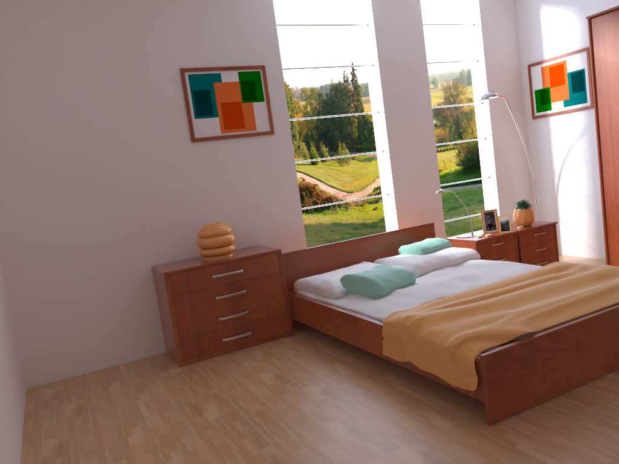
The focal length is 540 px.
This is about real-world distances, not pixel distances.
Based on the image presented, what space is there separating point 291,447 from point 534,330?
1.15 metres

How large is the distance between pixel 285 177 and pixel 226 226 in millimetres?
729

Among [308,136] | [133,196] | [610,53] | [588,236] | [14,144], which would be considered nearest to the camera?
[14,144]

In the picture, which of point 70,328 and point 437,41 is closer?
point 70,328

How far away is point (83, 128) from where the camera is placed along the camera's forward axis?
3.50 metres

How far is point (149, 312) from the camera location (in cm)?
373

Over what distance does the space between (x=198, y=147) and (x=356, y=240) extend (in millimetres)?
1383

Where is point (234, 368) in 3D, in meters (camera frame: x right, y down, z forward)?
(-0.46, 0.83, 3.27)

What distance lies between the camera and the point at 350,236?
6.78 m

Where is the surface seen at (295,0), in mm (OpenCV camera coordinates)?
(-162, -2753, 6366)

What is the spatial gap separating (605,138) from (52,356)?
4253mm

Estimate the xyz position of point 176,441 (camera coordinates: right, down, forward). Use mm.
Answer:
(-597, 945, 2412)

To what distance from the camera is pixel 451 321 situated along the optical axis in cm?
256

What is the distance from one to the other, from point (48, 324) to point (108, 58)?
1782 mm

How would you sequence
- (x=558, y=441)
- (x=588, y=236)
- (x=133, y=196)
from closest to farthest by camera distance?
(x=558, y=441) < (x=133, y=196) < (x=588, y=236)

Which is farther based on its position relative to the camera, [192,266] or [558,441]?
[192,266]

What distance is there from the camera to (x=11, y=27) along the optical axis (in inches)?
130

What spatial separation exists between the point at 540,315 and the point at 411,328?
0.59m

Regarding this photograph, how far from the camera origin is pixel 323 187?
21.7 feet

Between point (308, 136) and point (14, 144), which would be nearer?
point (14, 144)

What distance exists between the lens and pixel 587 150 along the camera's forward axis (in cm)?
475

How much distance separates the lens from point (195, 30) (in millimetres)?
3798

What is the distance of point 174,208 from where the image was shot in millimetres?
3778
